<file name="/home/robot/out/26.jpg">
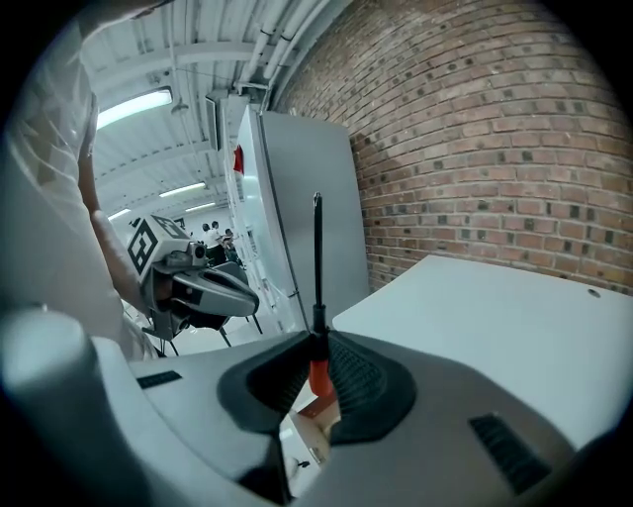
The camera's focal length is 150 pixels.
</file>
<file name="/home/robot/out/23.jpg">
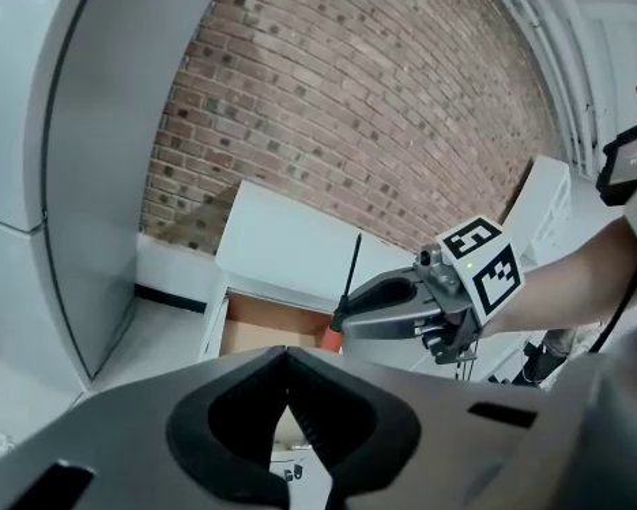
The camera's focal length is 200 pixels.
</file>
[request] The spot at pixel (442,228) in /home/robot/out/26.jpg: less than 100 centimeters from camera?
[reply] yep
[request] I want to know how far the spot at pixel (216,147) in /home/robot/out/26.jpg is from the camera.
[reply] 198.9 centimeters
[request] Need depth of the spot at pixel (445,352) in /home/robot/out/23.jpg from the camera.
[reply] 22.0 centimeters
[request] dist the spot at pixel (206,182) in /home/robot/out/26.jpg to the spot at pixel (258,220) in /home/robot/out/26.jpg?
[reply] 387.2 centimeters
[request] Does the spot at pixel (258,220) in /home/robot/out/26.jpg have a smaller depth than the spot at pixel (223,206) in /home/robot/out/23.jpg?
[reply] yep
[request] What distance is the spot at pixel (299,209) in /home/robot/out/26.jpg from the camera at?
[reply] 62.2 centimeters
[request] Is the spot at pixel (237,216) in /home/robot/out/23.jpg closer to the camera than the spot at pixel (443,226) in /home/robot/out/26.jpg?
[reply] yep
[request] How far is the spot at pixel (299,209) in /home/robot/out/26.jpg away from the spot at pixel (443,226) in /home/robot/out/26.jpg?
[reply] 64.2 centimeters
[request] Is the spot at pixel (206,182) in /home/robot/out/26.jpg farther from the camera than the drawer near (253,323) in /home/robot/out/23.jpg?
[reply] yep
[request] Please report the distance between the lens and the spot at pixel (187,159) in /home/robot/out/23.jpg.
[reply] 64.2 centimeters
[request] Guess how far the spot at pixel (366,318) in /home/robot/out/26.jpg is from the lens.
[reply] 35.7 centimeters
